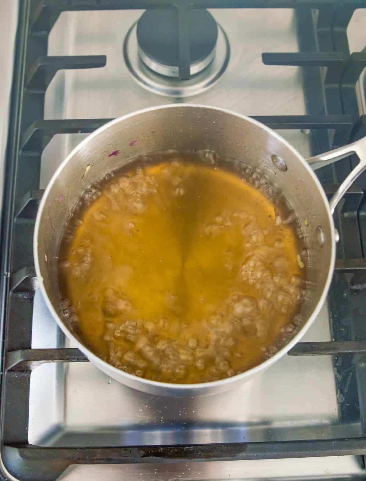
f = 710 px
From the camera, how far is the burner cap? Estimated at 0.642 m.
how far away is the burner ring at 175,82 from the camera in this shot About 0.654 m from the camera.
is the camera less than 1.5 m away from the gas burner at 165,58 yes
